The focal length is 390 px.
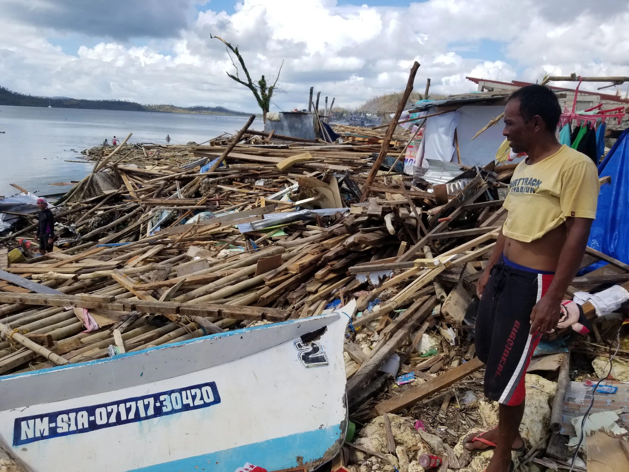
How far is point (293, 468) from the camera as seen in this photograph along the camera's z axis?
2660 mm

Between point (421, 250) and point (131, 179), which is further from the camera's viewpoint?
point (131, 179)

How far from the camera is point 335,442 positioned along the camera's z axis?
2.72 m

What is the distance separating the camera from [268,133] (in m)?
15.2

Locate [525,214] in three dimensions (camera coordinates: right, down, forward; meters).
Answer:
(1.10, -0.11, 2.05)

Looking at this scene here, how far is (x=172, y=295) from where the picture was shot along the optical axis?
15.4 feet

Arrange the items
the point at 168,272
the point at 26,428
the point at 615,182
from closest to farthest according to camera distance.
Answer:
the point at 26,428 → the point at 615,182 → the point at 168,272

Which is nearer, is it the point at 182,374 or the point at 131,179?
the point at 182,374

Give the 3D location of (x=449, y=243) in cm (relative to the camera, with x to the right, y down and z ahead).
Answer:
(168, 10, 490)

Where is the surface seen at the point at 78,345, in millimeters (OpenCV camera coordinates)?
(-2408, 1115, 4012)

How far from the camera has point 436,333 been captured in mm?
3877

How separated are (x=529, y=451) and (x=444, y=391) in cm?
75

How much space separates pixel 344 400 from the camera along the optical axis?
2.88m

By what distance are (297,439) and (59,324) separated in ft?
10.2

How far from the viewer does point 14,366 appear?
3.71 metres

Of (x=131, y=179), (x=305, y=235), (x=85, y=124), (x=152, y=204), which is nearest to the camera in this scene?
(x=305, y=235)

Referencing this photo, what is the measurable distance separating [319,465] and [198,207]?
7.61m

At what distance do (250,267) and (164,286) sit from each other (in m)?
1.12

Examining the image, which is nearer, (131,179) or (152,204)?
(152,204)

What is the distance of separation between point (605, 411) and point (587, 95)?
995 cm

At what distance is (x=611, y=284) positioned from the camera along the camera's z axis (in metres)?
3.49

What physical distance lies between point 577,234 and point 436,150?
921cm

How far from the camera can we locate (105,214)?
10.4 meters
